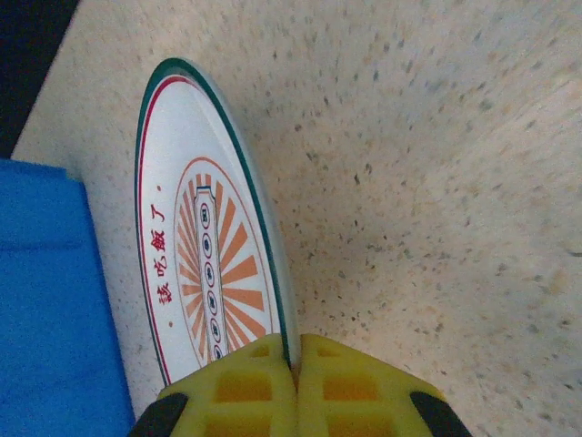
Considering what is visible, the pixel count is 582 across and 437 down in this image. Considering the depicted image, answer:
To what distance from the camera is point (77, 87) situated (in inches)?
12.02

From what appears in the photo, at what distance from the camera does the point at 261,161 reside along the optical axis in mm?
179

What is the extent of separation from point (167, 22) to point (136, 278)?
17.2 cm

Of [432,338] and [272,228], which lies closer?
[272,228]

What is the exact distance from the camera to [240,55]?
0.188 meters

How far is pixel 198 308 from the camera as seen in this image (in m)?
0.180

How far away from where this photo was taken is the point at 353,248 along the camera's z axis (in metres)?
0.148

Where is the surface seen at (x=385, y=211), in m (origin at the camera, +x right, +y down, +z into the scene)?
(0.036, -0.004, 0.140)

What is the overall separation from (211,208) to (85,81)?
9.00 inches

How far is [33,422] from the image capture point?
202 mm

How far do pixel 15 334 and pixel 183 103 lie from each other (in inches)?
7.15

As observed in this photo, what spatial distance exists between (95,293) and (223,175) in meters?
0.189

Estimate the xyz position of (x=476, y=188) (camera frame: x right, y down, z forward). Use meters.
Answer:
(0.063, -0.012, 0.121)

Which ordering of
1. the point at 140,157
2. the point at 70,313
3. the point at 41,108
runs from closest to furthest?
the point at 140,157 → the point at 70,313 → the point at 41,108

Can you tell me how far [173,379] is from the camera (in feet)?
0.667

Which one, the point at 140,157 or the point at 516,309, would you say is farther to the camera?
the point at 140,157

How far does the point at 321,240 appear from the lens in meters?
0.158
